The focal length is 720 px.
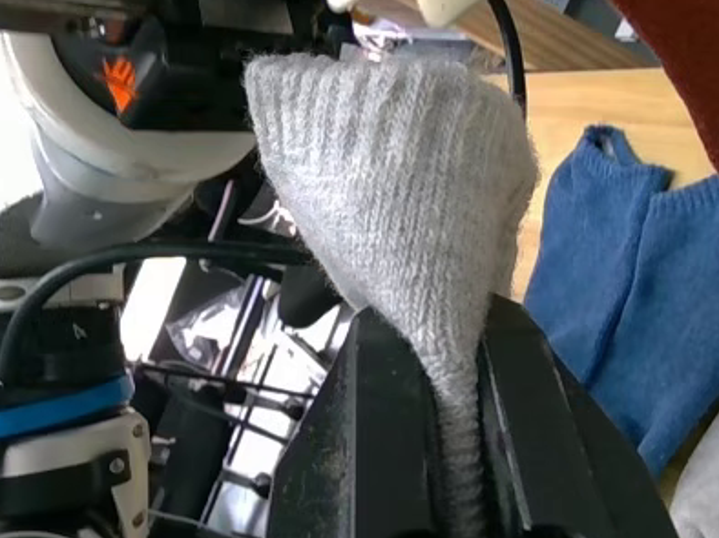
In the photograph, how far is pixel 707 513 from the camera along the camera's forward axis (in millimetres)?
305

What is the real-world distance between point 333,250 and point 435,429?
2.6 centimetres

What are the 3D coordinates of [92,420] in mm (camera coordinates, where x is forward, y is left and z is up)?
(251, 93, -52)

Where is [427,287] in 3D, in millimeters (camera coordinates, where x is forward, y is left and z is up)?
(78, -8, -2)

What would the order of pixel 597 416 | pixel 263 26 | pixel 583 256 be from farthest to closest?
pixel 583 256
pixel 263 26
pixel 597 416

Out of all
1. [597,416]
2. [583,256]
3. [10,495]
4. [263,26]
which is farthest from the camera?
[583,256]

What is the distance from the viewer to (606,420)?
0.068m

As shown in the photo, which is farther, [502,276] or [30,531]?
[30,531]

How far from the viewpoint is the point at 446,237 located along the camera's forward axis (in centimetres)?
8.0

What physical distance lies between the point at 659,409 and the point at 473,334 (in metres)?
0.287

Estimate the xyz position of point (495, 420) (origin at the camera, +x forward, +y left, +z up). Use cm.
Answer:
(6.8, -1.3, -1.4)

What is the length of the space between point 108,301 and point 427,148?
20.6cm

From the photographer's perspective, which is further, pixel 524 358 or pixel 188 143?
pixel 188 143

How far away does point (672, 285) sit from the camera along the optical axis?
35.0 centimetres

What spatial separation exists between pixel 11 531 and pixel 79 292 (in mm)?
81

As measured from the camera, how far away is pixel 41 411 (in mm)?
240

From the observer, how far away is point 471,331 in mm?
77

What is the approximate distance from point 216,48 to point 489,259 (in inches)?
2.73

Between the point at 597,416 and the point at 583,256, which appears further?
the point at 583,256

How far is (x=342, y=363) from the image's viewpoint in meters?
0.076

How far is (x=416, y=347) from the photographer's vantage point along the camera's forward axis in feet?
0.251

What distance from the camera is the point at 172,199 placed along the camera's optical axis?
198 mm

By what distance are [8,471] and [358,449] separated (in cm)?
21.3
